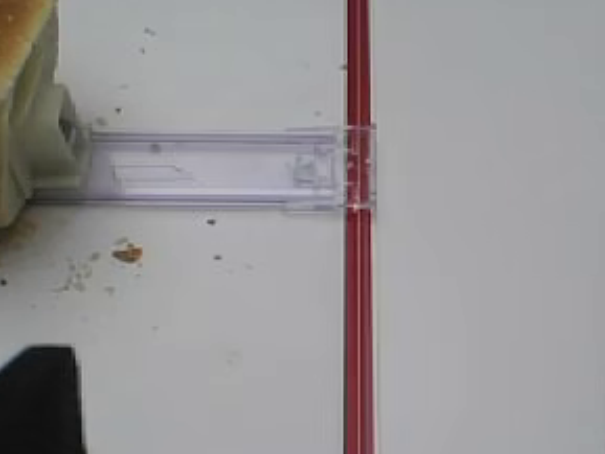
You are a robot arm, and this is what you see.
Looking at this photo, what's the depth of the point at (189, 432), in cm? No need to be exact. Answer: Depth: 35 centimeters.
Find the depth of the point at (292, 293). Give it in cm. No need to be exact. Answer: The depth is 38 centimeters.
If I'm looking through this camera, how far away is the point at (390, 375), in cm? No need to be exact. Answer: That's 36 centimeters.
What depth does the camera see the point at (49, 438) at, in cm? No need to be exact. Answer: Somewhere near 11 centimeters.
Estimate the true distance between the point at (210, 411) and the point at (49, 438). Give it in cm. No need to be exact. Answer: The distance is about 25 centimeters.
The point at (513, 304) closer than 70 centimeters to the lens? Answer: Yes
